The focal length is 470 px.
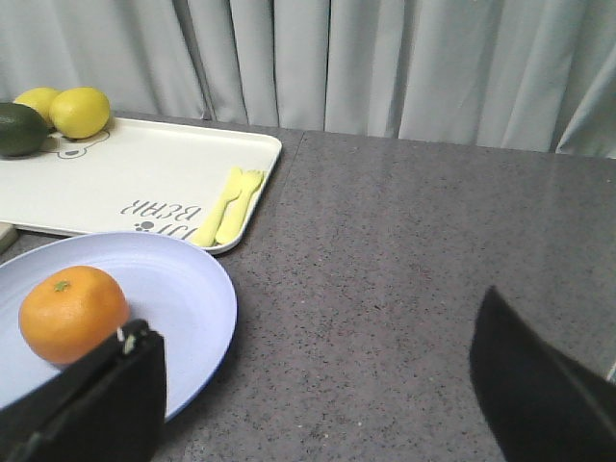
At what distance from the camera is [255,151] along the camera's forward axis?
65.7 cm

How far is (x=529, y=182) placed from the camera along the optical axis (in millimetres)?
621

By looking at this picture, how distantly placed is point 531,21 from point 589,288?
1.127 feet

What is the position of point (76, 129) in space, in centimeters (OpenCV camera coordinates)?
(-31.1, -12.3, 65.1)

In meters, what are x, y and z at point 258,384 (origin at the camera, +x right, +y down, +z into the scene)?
(-0.035, 0.124, 0.359)

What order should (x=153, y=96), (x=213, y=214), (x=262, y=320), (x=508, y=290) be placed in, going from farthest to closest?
(x=153, y=96), (x=213, y=214), (x=508, y=290), (x=262, y=320)

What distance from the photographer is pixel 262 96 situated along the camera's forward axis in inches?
27.22

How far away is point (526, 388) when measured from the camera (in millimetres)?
89

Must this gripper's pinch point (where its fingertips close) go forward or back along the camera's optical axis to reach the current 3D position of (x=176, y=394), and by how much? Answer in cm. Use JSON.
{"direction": "forward", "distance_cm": 22.2}

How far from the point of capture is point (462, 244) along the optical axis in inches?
20.00

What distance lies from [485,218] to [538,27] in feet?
0.845

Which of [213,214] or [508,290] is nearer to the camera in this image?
[508,290]

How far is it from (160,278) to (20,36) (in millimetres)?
518

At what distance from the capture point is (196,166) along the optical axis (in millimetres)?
618

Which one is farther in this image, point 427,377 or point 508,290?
point 508,290

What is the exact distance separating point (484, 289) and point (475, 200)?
160mm

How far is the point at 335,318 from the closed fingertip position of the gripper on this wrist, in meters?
0.305

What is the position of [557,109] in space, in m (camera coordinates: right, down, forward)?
(0.348, -0.152, 0.659)

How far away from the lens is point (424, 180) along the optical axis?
61.6 cm

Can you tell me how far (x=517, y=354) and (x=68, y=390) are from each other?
82 mm

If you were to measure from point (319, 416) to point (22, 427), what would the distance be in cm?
29.5

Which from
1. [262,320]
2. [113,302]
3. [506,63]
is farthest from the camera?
[506,63]

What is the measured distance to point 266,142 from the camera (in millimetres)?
668

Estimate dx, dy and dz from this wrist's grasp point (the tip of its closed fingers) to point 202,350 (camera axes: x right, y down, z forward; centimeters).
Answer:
(-8.2, 7.0, 25.3)

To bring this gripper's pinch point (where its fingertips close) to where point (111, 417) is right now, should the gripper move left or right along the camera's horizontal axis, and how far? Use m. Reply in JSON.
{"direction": "left", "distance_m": 0.040}

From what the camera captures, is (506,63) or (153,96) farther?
(153,96)

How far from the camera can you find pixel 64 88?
0.748 m
